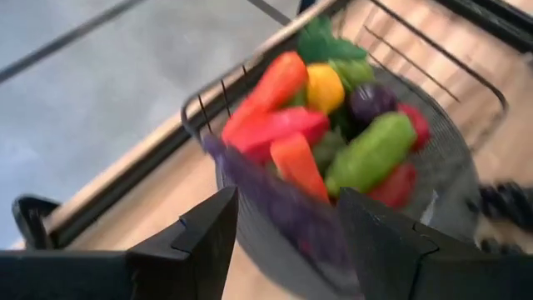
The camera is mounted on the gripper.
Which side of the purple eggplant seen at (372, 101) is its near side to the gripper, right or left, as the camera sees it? left
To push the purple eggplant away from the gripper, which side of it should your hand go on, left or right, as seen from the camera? left
